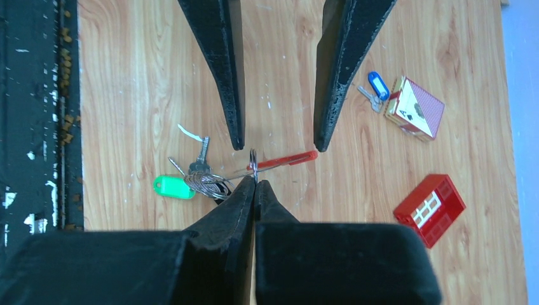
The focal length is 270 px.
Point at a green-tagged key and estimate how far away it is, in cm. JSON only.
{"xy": [171, 187], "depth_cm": 29.9}
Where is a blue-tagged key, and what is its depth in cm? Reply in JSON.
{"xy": [375, 79], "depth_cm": 41.0}
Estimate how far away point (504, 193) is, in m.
0.501
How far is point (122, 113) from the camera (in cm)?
29.6
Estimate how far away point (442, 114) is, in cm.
43.0
